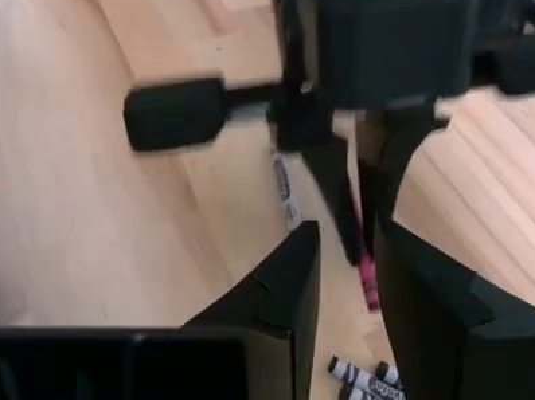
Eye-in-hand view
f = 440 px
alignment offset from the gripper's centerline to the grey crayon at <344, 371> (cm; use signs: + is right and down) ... [0.6, 11.4]
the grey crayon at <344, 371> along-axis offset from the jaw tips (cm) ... 6.6
